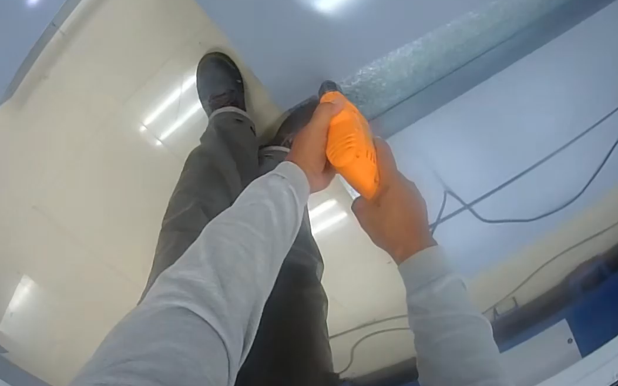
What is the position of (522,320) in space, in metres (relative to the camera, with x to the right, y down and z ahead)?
(1.122, 0.639, 1.552)

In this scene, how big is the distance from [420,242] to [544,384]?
1.215 metres

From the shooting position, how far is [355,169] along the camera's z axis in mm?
462

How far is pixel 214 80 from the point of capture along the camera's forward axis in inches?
31.34

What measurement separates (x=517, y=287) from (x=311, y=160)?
140.2 centimetres

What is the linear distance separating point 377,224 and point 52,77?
2.957 feet

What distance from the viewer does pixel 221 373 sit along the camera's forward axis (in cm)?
25.5

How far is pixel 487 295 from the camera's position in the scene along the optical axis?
1401 mm

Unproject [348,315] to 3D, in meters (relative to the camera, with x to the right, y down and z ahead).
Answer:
(0.189, 0.555, 1.583)

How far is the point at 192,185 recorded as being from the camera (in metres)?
0.651

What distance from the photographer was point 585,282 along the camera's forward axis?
4.604 ft

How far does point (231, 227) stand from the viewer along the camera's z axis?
376 mm

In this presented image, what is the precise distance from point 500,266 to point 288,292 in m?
1.140

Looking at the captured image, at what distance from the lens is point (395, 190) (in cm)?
44.6

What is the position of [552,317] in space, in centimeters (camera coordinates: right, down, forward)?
(131.7, 64.3, 152.0)

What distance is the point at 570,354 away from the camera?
116.1cm
